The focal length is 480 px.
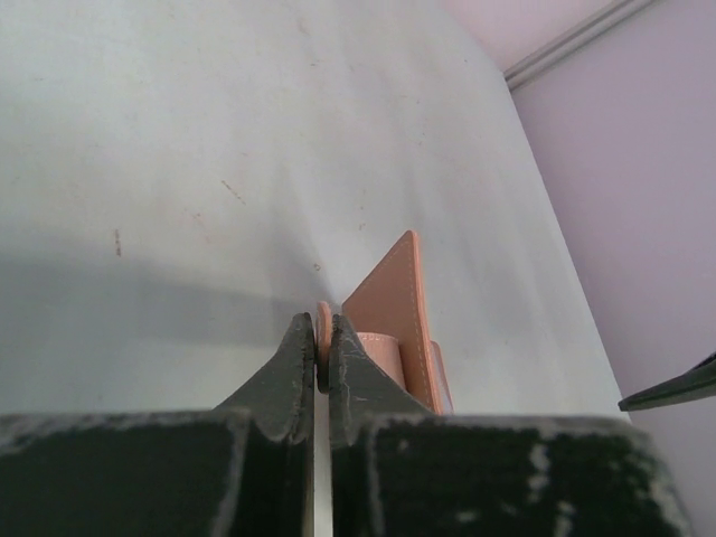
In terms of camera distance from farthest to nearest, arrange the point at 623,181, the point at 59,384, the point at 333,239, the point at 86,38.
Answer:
the point at 623,181 > the point at 333,239 > the point at 86,38 > the point at 59,384

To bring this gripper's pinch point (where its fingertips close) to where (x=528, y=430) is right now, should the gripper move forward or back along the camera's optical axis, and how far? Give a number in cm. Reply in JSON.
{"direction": "back", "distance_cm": 11.5}

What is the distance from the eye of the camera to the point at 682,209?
0.67 meters

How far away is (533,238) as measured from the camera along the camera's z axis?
57.7cm

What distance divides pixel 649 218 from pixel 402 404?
0.73 meters

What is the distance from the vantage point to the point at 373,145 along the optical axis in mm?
351

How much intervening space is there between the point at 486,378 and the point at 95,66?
302mm

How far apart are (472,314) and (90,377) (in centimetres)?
28.4

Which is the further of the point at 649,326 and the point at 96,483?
the point at 649,326

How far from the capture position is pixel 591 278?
0.72 metres

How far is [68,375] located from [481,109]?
592 mm

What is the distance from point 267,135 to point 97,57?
9.1cm

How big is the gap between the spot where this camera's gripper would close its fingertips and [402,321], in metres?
0.03

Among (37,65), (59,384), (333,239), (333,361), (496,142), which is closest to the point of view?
(333,361)

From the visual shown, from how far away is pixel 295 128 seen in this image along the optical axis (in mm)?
283

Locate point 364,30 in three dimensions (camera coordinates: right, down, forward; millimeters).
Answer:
(5, -210, 424)

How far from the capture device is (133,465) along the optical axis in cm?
3.0

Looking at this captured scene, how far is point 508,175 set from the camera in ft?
1.96

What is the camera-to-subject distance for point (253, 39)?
0.28 metres

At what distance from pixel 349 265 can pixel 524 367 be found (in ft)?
0.71

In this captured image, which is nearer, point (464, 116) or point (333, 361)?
point (333, 361)

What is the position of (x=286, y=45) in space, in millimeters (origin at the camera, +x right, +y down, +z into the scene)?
(-47, -147, 313)

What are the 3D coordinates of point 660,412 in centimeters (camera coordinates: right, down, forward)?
(39.4, 18.8, 64.6)

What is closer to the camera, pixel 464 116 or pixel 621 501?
pixel 621 501

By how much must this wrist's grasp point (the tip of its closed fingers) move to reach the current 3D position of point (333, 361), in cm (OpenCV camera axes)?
(0.5, 0.2, -4.4)

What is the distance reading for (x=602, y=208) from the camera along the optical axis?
2.394 ft

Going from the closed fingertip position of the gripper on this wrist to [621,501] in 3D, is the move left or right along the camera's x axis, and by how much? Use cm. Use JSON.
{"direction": "right", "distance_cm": 2.7}
